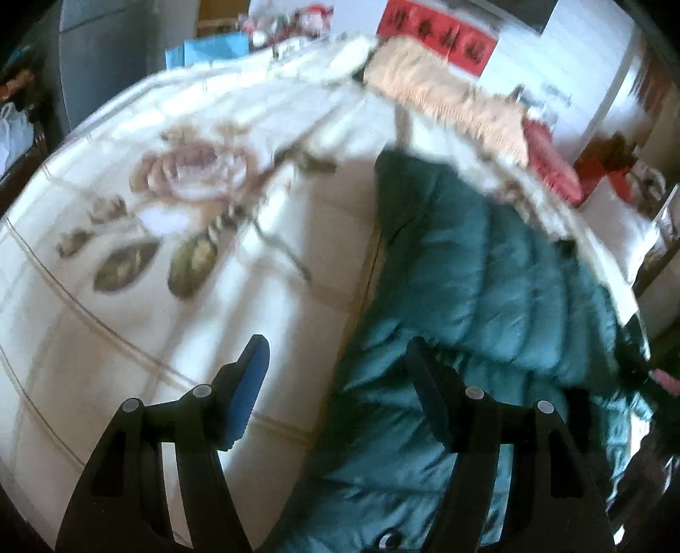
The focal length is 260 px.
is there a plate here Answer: no
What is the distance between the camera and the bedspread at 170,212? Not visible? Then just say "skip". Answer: 188 millimeters
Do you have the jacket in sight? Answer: yes
